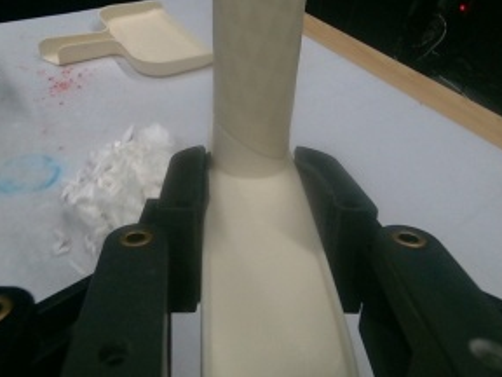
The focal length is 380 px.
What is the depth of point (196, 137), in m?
0.346
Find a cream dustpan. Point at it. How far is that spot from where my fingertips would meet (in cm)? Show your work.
Where the fingertips would meet: pixel (248, 189), depth ≈ 11.2 cm
Cream dustpan: pixel (143, 37), depth ≈ 48.2 cm
Forward = object depth - fingertip depth = 48.2 - 11.2 = 37.0 cm
Right of the fingertips ≈ -10.5 cm
Down from the fingertips ≈ -17.2 cm
Straight-line distance = sqrt(forward^2 + right^2 + down^2) = sqrt(37.0^2 + (-10.5)^2 + (-17.2)^2) = 42.1 cm
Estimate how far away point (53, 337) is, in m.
0.064
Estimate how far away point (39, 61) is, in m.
0.425
